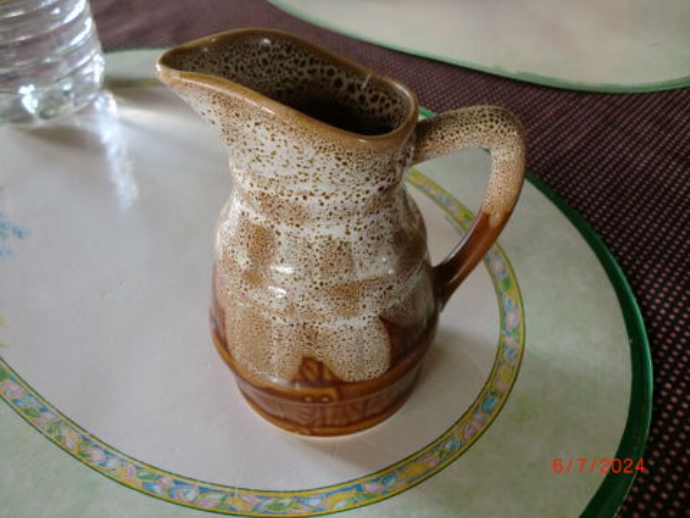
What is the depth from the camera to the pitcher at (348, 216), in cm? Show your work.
Edge pixels: (305, 40), (307, 436)
Physical size across the line of sight ≈ 13.0 cm
Apparent size = sqrt((307 - 305)^2 + (436 - 40)^2) = 396 px
Focal length ≈ 700 px
Distance = focal length * physical size / apparent size = 700 * 13.0 / 396 = 23.0 cm
